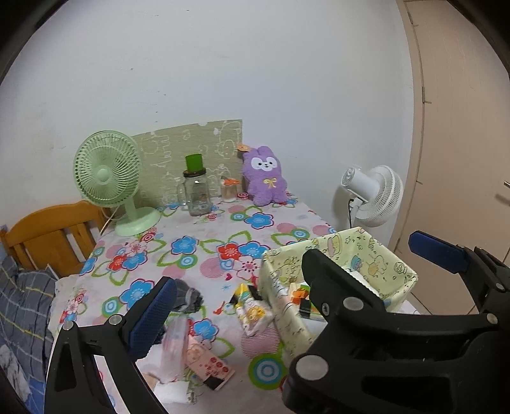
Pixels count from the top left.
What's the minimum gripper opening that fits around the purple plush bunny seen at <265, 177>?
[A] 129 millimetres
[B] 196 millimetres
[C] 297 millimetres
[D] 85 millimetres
A

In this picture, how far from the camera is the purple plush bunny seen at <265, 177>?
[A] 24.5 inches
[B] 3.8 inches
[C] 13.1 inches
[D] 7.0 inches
A

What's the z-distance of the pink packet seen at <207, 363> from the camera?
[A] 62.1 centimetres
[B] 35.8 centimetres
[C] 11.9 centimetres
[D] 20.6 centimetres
D

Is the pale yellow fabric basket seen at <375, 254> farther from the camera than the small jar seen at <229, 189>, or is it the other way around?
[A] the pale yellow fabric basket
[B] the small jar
B

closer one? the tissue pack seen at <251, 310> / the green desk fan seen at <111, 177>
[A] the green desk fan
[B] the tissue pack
B

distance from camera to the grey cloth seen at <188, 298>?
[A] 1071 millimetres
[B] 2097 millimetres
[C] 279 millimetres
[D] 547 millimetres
C

